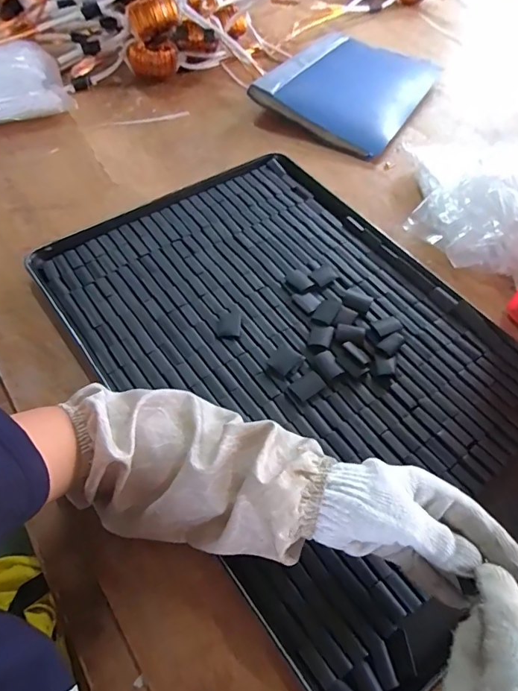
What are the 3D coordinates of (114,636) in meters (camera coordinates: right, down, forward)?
(-0.121, 0.245, 0.341)

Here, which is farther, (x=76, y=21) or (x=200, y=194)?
(x=76, y=21)

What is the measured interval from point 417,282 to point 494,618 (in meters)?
0.398

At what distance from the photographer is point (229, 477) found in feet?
1.042

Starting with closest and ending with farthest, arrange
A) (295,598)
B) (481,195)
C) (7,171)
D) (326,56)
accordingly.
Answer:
(295,598)
(481,195)
(7,171)
(326,56)

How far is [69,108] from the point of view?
0.762m

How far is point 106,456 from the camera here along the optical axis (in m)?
0.317

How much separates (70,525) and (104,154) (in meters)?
0.549

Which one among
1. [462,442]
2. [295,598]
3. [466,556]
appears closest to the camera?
[466,556]

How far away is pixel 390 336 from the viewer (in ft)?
1.595

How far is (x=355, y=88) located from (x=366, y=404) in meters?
0.608

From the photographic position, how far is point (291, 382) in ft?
1.496

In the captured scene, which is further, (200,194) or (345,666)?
(200,194)

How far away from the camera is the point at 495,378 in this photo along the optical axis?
18.28 inches

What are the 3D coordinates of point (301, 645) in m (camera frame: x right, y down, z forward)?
(0.035, 0.245, 0.329)

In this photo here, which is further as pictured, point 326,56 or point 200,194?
point 326,56

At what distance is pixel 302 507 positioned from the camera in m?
0.286

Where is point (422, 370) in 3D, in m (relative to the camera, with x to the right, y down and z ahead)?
(0.178, 0.031, 0.468)

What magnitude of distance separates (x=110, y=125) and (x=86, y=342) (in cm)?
45.0

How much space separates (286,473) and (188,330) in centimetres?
24.5

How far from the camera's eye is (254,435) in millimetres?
329

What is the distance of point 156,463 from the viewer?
13.19 inches

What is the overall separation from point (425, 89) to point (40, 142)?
2.190ft
